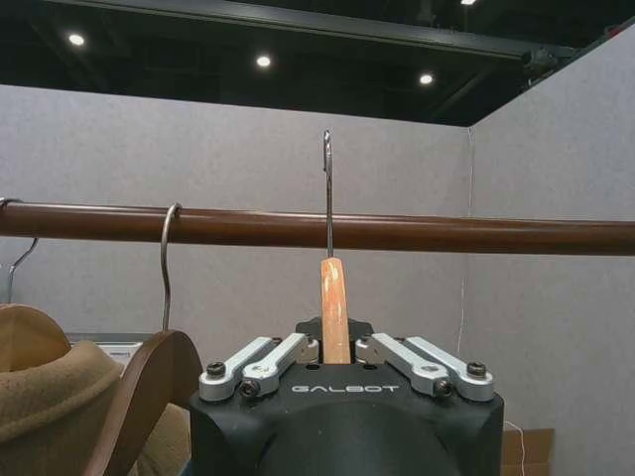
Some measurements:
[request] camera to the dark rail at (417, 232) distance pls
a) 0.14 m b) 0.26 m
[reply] b)
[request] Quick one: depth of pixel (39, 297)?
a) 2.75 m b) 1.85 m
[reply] b)
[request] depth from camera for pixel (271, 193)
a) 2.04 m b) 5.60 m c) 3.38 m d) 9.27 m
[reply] a)
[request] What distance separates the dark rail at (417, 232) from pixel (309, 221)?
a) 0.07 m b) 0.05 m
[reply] a)
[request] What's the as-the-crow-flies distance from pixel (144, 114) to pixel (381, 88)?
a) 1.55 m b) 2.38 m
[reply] b)
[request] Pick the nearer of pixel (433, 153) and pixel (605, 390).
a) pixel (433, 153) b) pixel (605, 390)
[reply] b)
